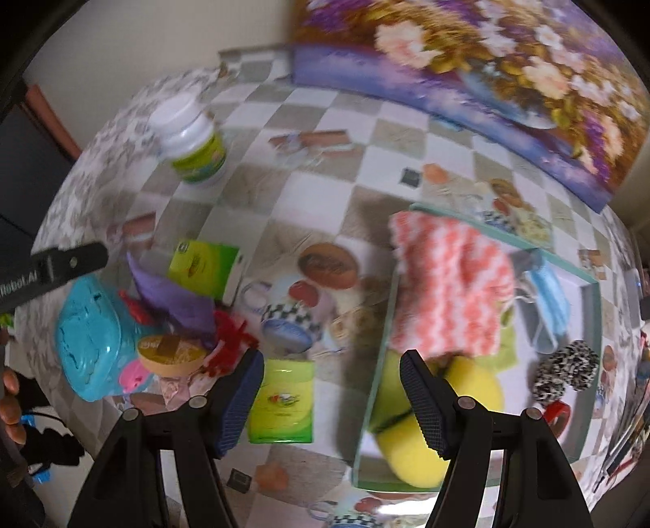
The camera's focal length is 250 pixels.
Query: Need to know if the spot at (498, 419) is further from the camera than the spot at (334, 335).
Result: No.
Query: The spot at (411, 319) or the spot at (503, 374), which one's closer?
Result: The spot at (411, 319).
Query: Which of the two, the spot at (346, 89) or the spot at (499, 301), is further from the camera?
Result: The spot at (346, 89).
